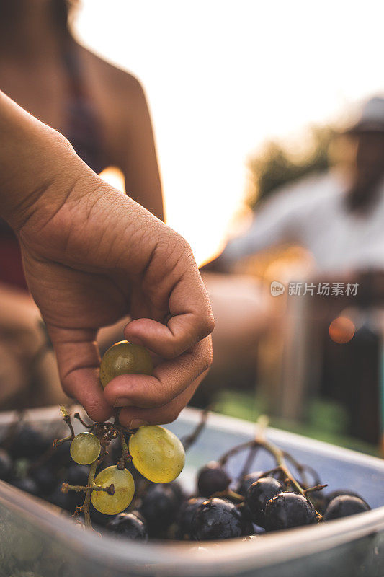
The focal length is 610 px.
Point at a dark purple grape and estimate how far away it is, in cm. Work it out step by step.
Pixel: (288, 512)
Opposite edges: (264, 515), (314, 509)
Apparent span = √((314 - 264)² + (515 - 509)²) = 50 px
Real span ≈ 1.8 cm
Distance from the camera = focal length × real span / apparent span = 610 × 1.8 / 50 = 22.0 cm
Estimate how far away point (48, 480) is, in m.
0.280
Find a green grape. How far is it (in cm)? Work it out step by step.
Pixel: (157, 454)
Opposite edges: (137, 429), (176, 477)
Apparent span = √((176 - 137)² + (477 - 429)²) = 62 px
Real span ≈ 2.2 cm
Distance from the camera = focal length × real span / apparent span = 610 × 2.2 / 62 = 21.6 cm
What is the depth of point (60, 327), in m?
0.268
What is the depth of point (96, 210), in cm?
22.3
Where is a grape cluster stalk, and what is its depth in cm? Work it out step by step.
Pixel: (104, 440)
Opposite edges: (86, 526), (101, 423)
Apparent span = √((101 - 86)² + (526 - 423)²) = 104 px
Real span ≈ 3.7 cm
Distance from the camera = focal length × real span / apparent span = 610 × 3.7 / 104 = 21.7 cm
